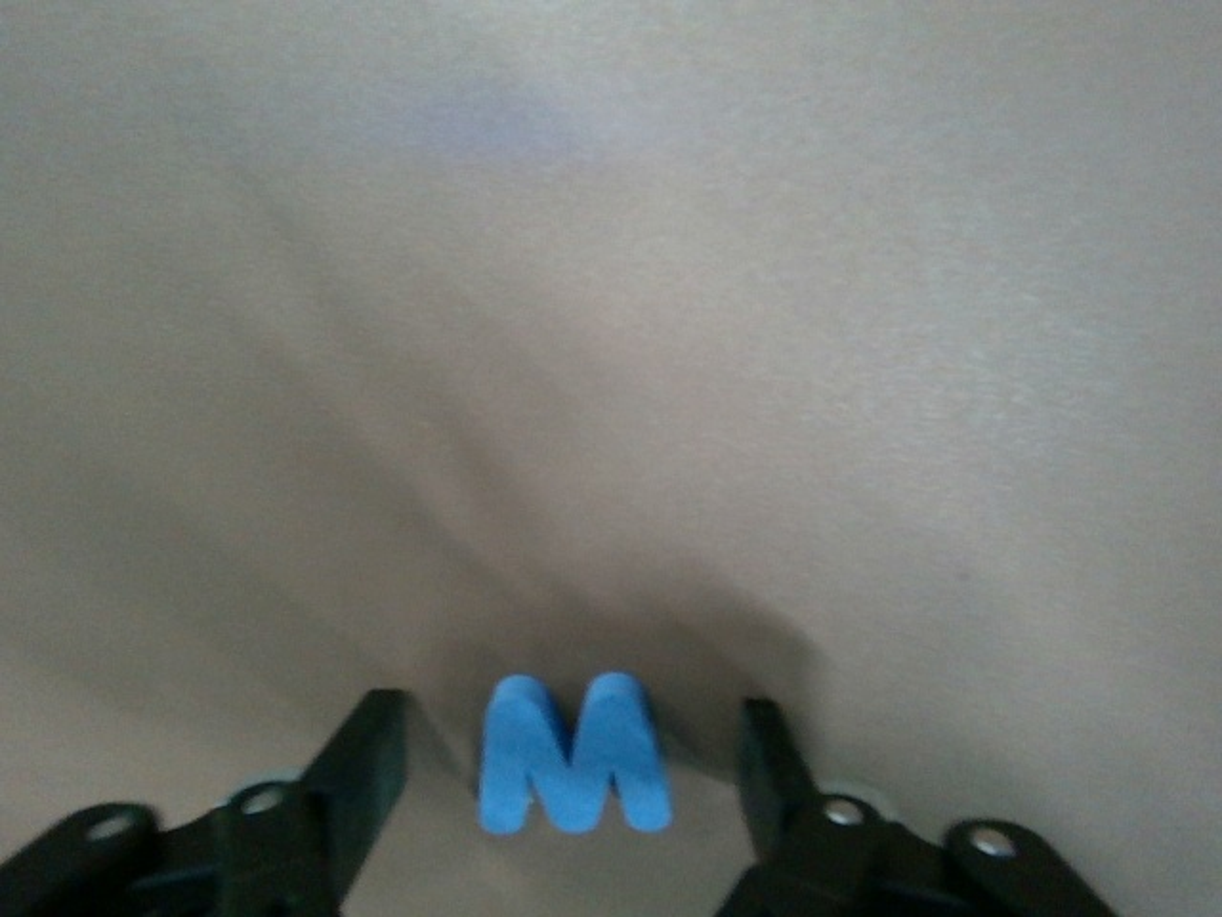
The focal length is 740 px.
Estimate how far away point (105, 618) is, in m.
0.15
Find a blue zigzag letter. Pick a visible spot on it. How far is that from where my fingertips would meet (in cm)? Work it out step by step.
Where the fingertips would meet: pixel (570, 746), depth ≈ 16.4 cm
Blue zigzag letter: pixel (527, 749), depth ≈ 14.3 cm
Forward = object depth - fingertip depth = 14.3 - 16.4 = -2.1 cm
Right of the fingertips ≈ -0.7 cm
Down from the fingertips ≈ -0.8 cm
Straight-line distance = √(forward² + right² + down²) = √((-2.1)² + (-0.7)² + (-0.8)²) = 2.4 cm
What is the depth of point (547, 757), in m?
0.14
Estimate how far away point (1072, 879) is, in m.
0.10
